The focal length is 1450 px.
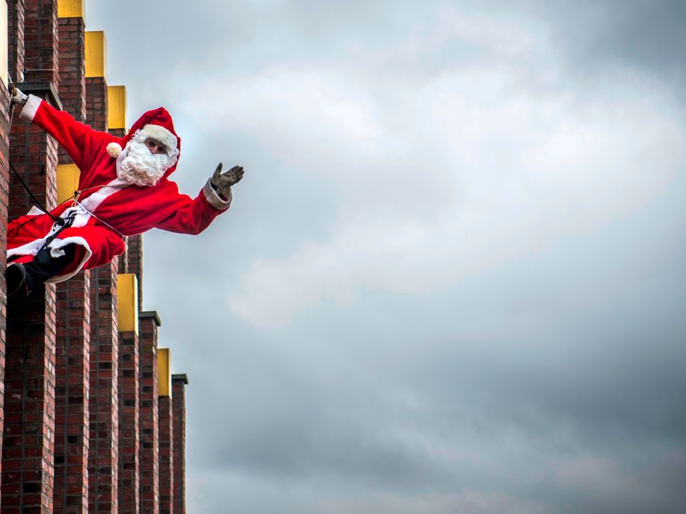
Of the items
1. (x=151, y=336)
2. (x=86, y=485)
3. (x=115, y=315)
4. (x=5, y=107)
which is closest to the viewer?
(x=5, y=107)

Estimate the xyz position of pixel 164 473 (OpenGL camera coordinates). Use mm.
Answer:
(-2534, -3086, -20575)

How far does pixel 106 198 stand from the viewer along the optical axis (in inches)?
427

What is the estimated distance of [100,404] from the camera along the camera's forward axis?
14880 millimetres

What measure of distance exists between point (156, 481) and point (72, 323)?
5156 mm

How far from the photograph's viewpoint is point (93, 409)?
48.9 feet

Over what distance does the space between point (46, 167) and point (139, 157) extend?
4.53ft

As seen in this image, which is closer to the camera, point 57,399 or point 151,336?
point 57,399

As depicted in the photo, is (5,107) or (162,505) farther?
(162,505)

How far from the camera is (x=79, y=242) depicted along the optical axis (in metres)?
10.4

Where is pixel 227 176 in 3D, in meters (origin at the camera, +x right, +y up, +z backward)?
(-0.86, 0.60, -10.76)

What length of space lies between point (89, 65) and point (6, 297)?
22.4ft

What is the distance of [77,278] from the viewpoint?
1315 cm

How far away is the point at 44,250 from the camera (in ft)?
34.2

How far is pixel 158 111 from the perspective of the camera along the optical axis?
11.2m

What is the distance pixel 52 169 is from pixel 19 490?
280 centimetres

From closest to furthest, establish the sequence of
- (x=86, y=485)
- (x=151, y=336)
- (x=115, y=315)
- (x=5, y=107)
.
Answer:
(x=5, y=107) < (x=86, y=485) < (x=115, y=315) < (x=151, y=336)

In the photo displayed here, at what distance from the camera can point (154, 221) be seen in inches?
432

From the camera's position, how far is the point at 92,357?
14997 mm

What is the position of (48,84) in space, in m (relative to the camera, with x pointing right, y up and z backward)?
(-2.41, 1.41, -11.83)

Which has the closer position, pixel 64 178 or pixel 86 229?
pixel 86 229

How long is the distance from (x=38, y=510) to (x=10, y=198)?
261 cm

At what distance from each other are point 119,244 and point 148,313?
7941 millimetres
